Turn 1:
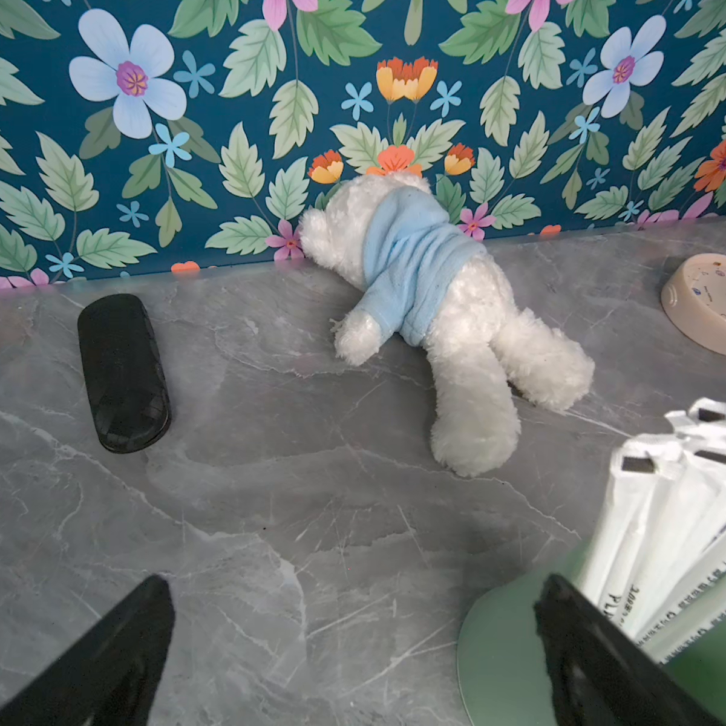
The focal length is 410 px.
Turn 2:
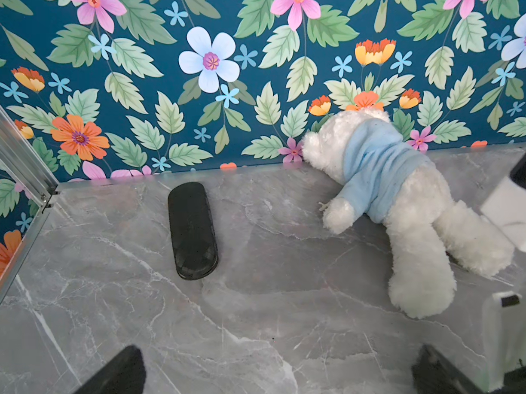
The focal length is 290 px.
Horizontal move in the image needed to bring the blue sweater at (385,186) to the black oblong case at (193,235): left.
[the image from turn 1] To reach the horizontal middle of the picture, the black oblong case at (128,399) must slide right.
